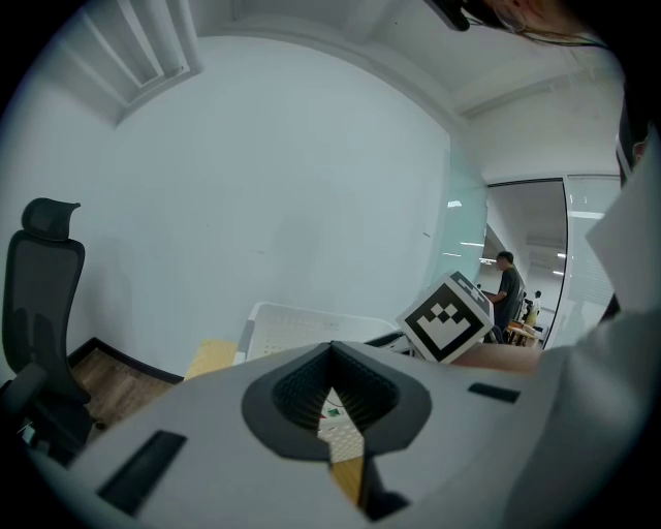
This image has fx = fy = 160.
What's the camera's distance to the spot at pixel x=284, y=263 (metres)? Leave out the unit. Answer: 0.764
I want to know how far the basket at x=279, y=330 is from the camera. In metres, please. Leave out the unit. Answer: 0.341
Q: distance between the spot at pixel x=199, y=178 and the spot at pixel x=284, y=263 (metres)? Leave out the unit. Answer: 0.608
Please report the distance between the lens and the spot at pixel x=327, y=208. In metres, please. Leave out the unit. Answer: 0.787
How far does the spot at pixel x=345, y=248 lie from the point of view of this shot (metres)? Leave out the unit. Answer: 0.857
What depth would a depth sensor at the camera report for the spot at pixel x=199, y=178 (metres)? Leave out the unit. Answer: 0.556
